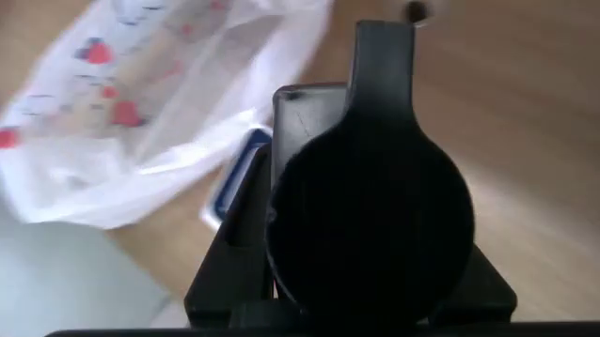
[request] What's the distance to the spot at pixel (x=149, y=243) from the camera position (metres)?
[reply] 0.342 metres
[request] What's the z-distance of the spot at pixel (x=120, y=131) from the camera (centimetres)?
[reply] 37.8 centimetres
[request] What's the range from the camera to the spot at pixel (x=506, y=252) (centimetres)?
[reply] 24.0 centimetres
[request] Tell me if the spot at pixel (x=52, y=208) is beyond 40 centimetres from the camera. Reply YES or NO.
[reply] NO
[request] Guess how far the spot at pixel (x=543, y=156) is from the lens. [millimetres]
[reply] 243 millimetres
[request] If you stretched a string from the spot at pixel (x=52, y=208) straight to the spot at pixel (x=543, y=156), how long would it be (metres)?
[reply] 0.426 metres
